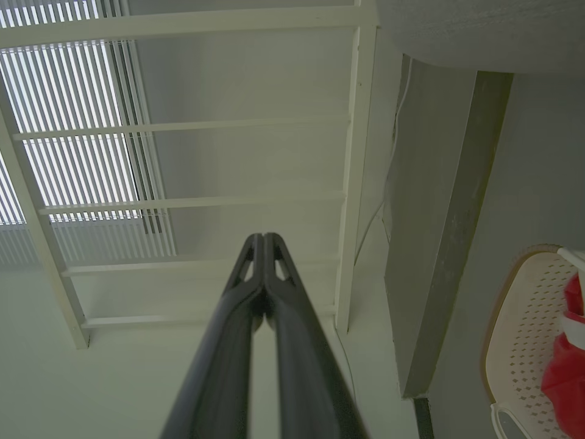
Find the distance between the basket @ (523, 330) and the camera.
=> about 47.2 cm
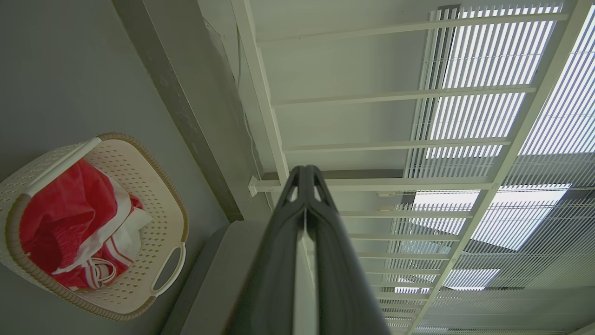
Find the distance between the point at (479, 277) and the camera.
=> about 147.6 cm
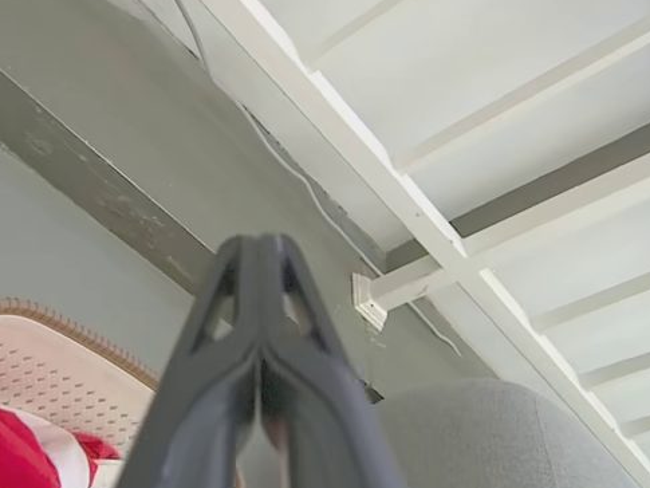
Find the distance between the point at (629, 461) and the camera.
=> about 135.7 cm
